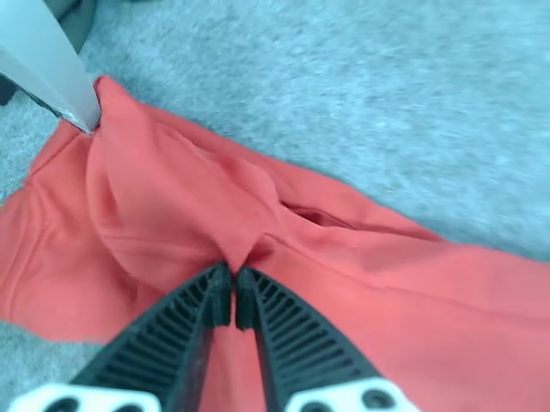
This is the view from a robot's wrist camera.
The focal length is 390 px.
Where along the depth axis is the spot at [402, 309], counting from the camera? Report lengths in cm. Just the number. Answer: 17.6
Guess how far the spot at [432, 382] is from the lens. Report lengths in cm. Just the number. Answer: 16.6
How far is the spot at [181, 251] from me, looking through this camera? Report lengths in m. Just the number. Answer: 0.165
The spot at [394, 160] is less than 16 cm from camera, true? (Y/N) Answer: N
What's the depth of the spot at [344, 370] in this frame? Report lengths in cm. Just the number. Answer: 8.5
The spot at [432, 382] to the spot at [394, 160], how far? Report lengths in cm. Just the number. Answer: 11.4
